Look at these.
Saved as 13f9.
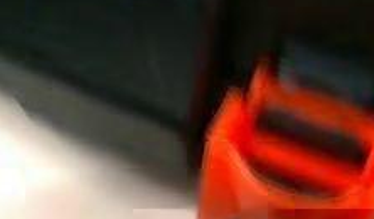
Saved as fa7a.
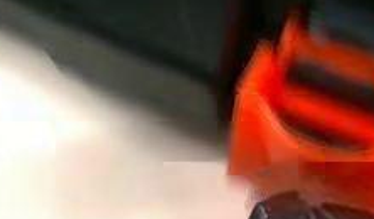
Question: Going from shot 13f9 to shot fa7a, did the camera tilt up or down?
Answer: Down.

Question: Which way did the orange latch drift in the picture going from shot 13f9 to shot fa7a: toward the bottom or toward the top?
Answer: Toward the top.

